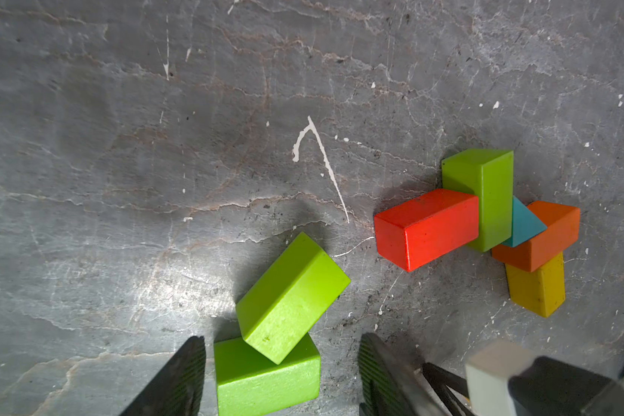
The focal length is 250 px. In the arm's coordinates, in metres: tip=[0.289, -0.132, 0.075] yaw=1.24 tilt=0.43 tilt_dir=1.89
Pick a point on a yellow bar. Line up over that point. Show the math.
Yellow bar: pixel (538, 285)
Where the gripper would land: (246, 278)
Offset right in the image ≈ 0.246 m
Offset up in the image ≈ -0.036 m
Image right, in the arm's axes = (cos(yaw), sin(yaw)) = (cos(1.24), sin(1.24)) = (0.325, 0.946)
Image up, in the arm's axes = (-sin(yaw), cos(yaw)) = (-0.946, 0.325)
Move = offset right × image right + offset up × image up = 0.246 × (0.325, 0.946) + (-0.036) × (-0.946, 0.325) = (0.114, 0.221) m
Target = tip + move = (0.289, -0.132) + (0.114, 0.221) = (0.403, 0.089) m
Length of the move = √(0.114² + 0.221²) = 0.249 m
Already lined up (within 0.02 m)? 0.249 ≥ 0.02, so no
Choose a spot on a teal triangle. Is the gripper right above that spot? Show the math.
Teal triangle: pixel (522, 224)
Where the gripper would land: (246, 278)
Offset right in the image ≈ 0.196 m
Offset up in the image ≈ 0.021 m
Image right, in the arm's axes = (cos(yaw), sin(yaw)) = (cos(1.24), sin(1.24)) = (0.325, 0.946)
Image up, in the arm's axes = (-sin(yaw), cos(yaw)) = (-0.946, 0.325)
Move = offset right × image right + offset up × image up = 0.196 × (0.325, 0.946) + 0.021 × (-0.946, 0.325) = (0.044, 0.192) m
Target = tip + move = (0.289, -0.132) + (0.044, 0.192) = (0.333, 0.060) m
Length of the move = √(0.044² + 0.192²) = 0.197 m
Lined up (within 0.02 m)? 0.197 ≥ 0.02, so no
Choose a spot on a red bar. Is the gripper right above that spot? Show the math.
Red bar: pixel (427, 228)
Where the gripper would land: (246, 278)
Offset right in the image ≈ 0.105 m
Offset up in the image ≈ 0.028 m
Image right, in the arm's axes = (cos(yaw), sin(yaw)) = (cos(1.24), sin(1.24)) = (0.325, 0.946)
Image up, in the arm's axes = (-sin(yaw), cos(yaw)) = (-0.946, 0.325)
Move = offset right × image right + offset up × image up = 0.105 × (0.325, 0.946) + 0.028 × (-0.946, 0.325) = (0.008, 0.108) m
Target = tip + move = (0.289, -0.132) + (0.008, 0.108) = (0.297, -0.024) m
Length of the move = √(0.008² + 0.108²) = 0.108 m
Lined up (within 0.02 m)? 0.108 ≥ 0.02, so no
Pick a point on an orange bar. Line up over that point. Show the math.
Orange bar: pixel (541, 236)
Where the gripper would land: (246, 278)
Offset right in the image ≈ 0.223 m
Offset up in the image ≈ 0.009 m
Image right, in the arm's axes = (cos(yaw), sin(yaw)) = (cos(1.24), sin(1.24)) = (0.325, 0.946)
Image up, in the arm's axes = (-sin(yaw), cos(yaw)) = (-0.946, 0.325)
Move = offset right × image right + offset up × image up = 0.223 × (0.325, 0.946) + 0.009 × (-0.946, 0.325) = (0.064, 0.214) m
Target = tip + move = (0.289, -0.132) + (0.064, 0.214) = (0.353, 0.082) m
Length of the move = √(0.064² + 0.214²) = 0.223 m
Already lined up (within 0.02 m)? 0.223 ≥ 0.02, so no
